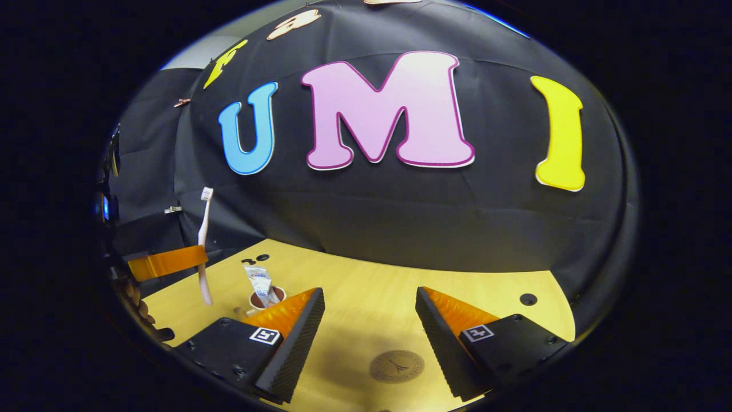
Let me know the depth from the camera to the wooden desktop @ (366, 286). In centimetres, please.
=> The depth is 43.8 cm.
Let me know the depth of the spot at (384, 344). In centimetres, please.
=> The depth is 25.2 cm.
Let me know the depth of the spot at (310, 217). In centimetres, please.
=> The depth is 52.2 cm.
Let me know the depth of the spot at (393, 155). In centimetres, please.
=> The depth is 34.4 cm.
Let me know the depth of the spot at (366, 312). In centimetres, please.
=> The depth is 34.2 cm.
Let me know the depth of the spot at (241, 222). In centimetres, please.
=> The depth is 68.8 cm.
